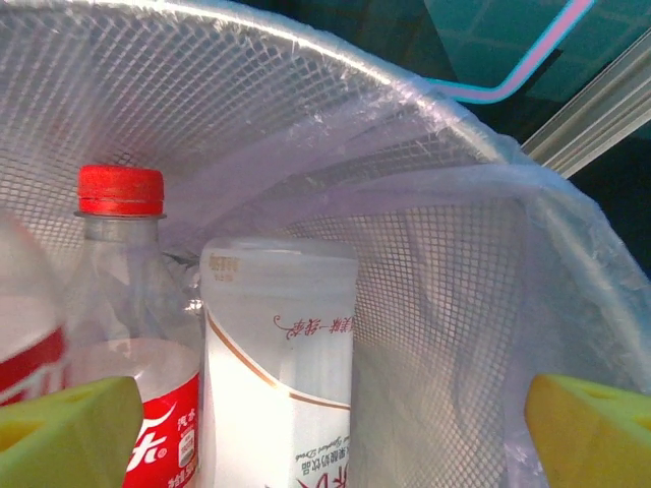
[request] What's the spatial distance between the red-capped bottle at [127, 306] and the point at [331, 337]? Tell me briefly.
[reply] Roughly 8.0 cm in a straight line.
[request] What's the spatial distance between the white-labelled bottle at [280, 367] and the bin at [458, 255]? Tell me briefly.
[reply] Roughly 7.8 cm in a straight line.
[request] What's the spatial distance between the point at [222, 141] and the point at [625, 26]? Tell me briefly.
[reply] Roughly 29.0 cm in a straight line.
[request] What's the spatial distance between the point at [400, 196] and the point at [560, 230]? Tell me briefly.
[reply] Roughly 5.7 cm in a straight line.
[request] What's the spatial distance between the point at [226, 338] and the point at [549, 161]? Tell me briefly.
[reply] Roughly 34.2 cm in a straight line.
[request] What's the camera depth reading for the red-capped bottle at [127, 306]? Tell me briefly.
[reply] 15.3 cm.
[request] Looking from the camera, how much further away is the point at [625, 26] than the bin at [458, 255]? Answer in a sentence.
[reply] That's about 12.4 cm.
